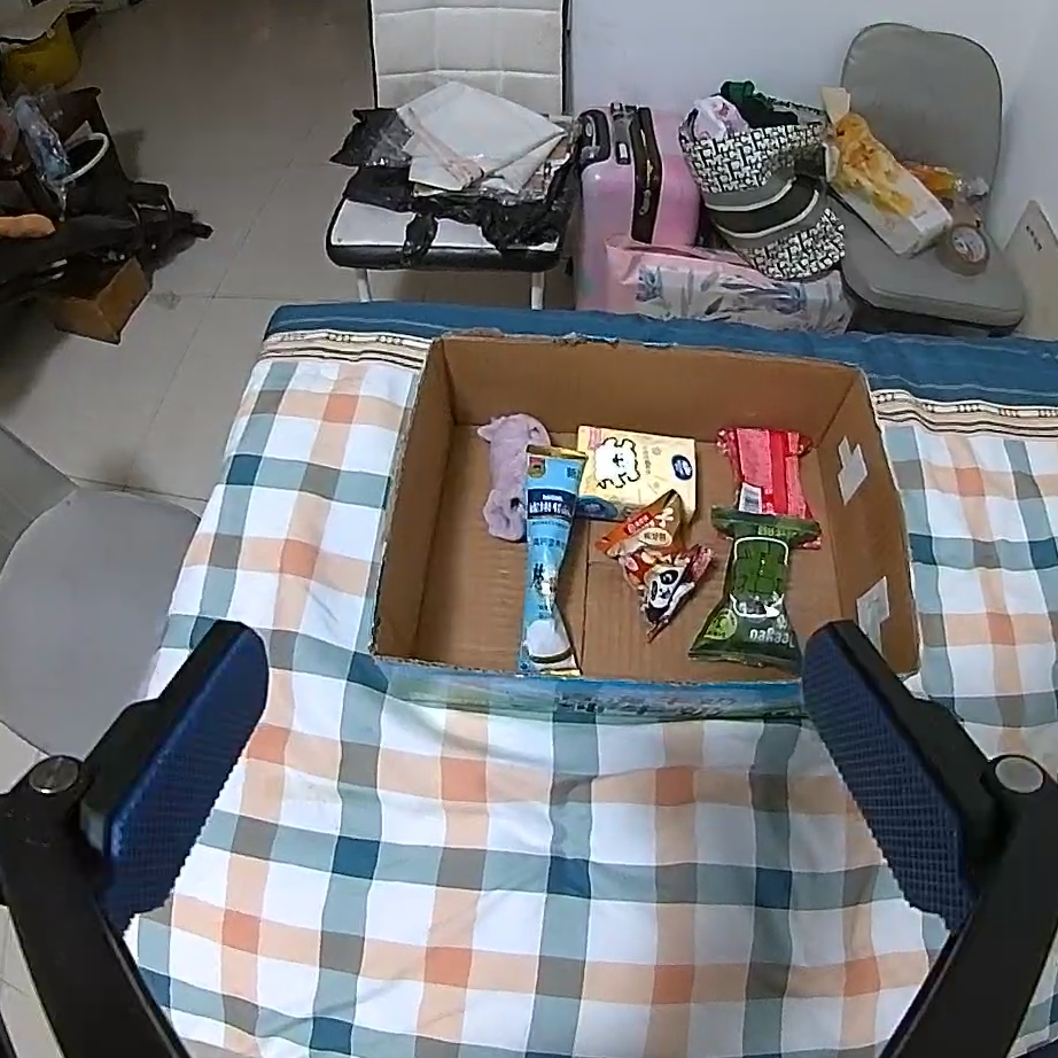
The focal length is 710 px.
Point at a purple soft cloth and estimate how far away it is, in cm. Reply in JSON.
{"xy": [507, 464], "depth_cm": 52.7}
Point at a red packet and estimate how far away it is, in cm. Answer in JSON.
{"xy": [765, 464], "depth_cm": 54.2}
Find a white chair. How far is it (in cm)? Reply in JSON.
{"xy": [466, 20], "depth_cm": 122.6}
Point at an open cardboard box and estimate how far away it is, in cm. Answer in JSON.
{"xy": [863, 471], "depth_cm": 49.2}
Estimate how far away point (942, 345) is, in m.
0.660
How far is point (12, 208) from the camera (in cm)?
155.0
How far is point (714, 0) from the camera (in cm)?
116.1
